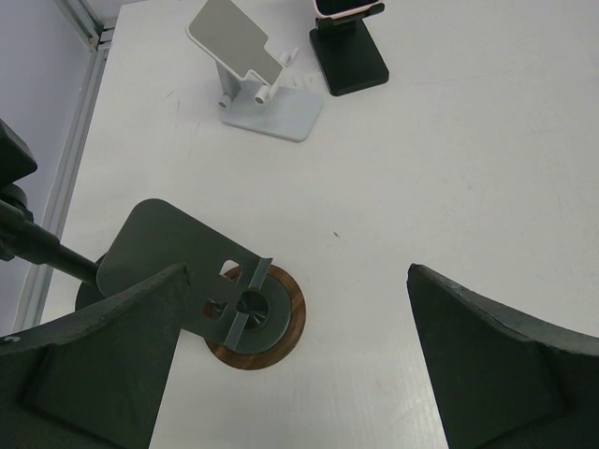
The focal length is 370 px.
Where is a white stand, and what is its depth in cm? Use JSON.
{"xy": [279, 107], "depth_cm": 42.3}
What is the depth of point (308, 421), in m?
0.283
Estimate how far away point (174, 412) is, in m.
0.300
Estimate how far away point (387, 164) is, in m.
0.371
